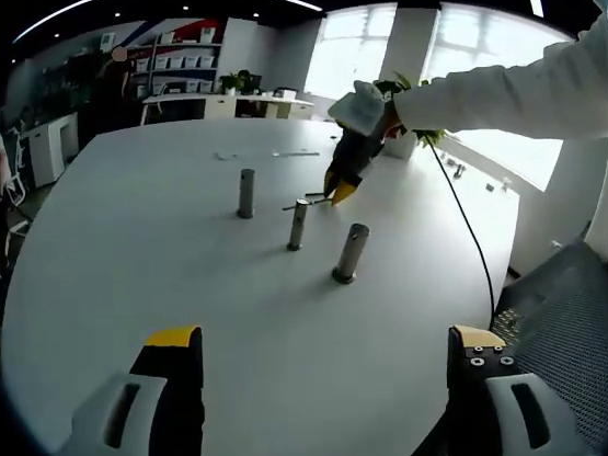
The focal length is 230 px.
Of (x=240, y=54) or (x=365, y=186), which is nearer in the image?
(x=365, y=186)

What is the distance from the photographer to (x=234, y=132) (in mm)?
750

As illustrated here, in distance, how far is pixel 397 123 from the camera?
0.313m

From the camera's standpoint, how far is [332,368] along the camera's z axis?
16.2cm

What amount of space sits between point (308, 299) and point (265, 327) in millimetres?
53

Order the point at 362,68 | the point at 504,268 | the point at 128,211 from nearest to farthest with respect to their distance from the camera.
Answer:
1. the point at 128,211
2. the point at 504,268
3. the point at 362,68

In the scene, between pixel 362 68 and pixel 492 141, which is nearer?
pixel 492 141

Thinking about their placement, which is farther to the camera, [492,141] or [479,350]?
[492,141]

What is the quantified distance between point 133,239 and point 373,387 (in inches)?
12.11

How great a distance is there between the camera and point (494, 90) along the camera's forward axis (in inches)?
7.06

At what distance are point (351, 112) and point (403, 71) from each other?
2802 millimetres

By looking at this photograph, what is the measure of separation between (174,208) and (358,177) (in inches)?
11.41

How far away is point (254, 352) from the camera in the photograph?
0.165 metres

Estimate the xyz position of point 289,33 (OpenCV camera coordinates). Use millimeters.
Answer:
(-413, -4331, 3827)

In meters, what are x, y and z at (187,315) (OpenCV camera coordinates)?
(-0.105, 0.077, 0.178)

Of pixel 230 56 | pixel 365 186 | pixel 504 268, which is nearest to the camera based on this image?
pixel 504 268

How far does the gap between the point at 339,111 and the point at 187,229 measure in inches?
10.22

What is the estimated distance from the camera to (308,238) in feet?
1.002

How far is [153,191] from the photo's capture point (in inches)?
13.24

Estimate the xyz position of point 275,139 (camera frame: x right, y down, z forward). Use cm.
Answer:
(-9.6, -28.8, 72.0)

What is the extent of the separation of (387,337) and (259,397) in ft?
0.424

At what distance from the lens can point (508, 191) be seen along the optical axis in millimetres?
1160

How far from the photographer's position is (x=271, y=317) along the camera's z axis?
0.645 feet
